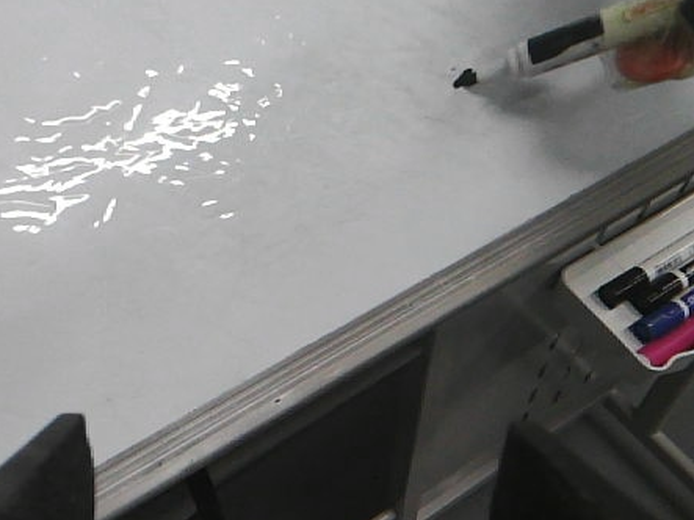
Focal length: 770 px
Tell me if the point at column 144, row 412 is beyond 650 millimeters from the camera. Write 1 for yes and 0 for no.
0
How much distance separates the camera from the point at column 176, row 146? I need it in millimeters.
270 millimeters
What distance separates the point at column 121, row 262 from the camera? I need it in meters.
0.265 meters
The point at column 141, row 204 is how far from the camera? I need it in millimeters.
267 millimeters
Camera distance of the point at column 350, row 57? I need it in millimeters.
300 millimeters
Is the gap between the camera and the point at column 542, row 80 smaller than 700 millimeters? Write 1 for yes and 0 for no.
1
